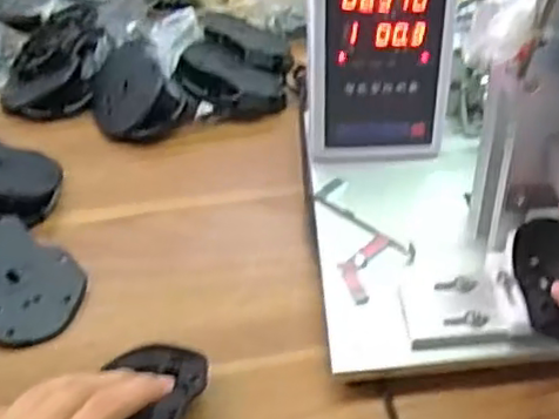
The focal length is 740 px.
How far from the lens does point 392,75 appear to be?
561 mm

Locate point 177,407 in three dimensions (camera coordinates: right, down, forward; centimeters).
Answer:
(-5.3, 10.8, 43.7)

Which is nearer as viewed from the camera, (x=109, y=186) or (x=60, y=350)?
(x=60, y=350)

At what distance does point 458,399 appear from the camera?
452 millimetres

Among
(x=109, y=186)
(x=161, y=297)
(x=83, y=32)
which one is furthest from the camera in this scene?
(x=83, y=32)

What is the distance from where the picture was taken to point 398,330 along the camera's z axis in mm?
468

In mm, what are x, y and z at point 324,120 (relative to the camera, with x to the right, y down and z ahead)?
(37, -70, 585)

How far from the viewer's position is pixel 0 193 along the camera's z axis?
59.5cm

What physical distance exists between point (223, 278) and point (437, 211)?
16.4 centimetres

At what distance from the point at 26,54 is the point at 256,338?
0.419 metres

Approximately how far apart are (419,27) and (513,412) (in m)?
0.277

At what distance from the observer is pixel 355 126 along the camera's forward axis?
0.592 meters

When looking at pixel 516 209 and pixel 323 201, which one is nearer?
pixel 516 209

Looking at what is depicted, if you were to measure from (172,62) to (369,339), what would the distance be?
0.366 m

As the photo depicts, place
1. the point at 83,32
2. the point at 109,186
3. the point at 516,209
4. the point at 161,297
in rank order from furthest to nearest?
1. the point at 83,32
2. the point at 109,186
3. the point at 161,297
4. the point at 516,209

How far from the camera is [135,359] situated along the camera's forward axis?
0.492 metres

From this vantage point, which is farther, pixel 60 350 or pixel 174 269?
pixel 174 269

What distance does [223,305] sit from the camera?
536 mm

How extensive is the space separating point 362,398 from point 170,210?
0.743ft

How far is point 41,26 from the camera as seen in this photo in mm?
821

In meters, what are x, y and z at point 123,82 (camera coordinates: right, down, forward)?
(-0.140, -0.118, 0.707)

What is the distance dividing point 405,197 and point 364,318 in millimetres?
127

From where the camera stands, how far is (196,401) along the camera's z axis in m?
0.450
